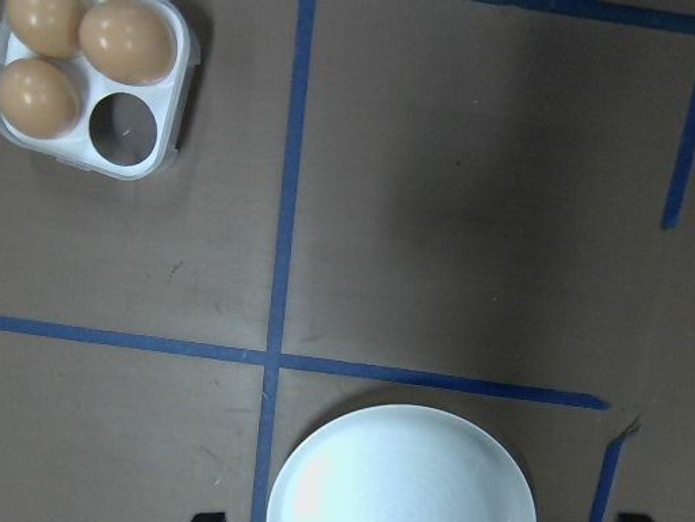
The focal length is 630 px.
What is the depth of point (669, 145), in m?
0.38
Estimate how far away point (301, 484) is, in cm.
43.6
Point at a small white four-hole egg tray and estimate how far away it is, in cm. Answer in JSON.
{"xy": [72, 148], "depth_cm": 36.1}
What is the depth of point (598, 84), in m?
0.38
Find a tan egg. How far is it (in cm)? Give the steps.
Position in the image: (126, 39)
Opposite edges: (80, 42), (175, 42)
Apparent span = 175 - 80 = 95 px
True span ≈ 4.8 cm
Depth = focal length · true span / apparent span = 630 · 4.8 / 95 = 31.8 cm
